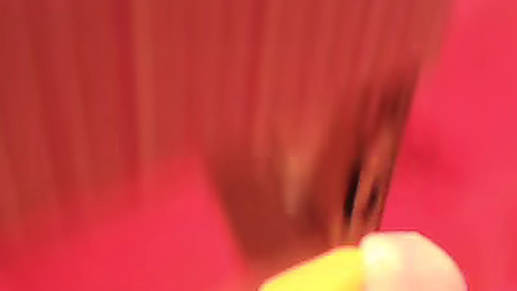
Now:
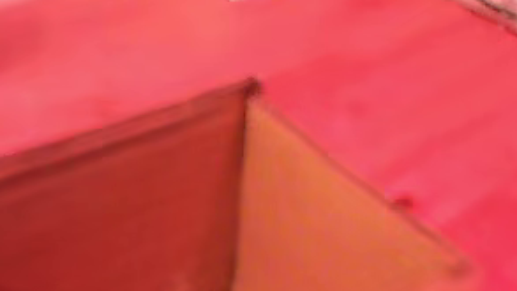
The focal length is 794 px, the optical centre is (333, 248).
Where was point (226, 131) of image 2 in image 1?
out of view
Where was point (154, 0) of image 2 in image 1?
out of view
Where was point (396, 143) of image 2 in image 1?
out of view
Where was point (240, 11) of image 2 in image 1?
out of view
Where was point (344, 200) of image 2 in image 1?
out of view
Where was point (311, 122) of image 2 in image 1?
out of view
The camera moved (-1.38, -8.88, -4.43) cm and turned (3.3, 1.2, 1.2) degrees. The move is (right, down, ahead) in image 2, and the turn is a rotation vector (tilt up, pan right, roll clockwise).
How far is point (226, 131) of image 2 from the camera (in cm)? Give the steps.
Same point in image 1: out of view, so can't triangulate
Estimated depth ≈ 27.7 cm
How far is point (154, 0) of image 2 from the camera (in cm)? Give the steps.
Same point in image 1: out of view, so can't triangulate
Estimated depth ≈ 62.5 cm
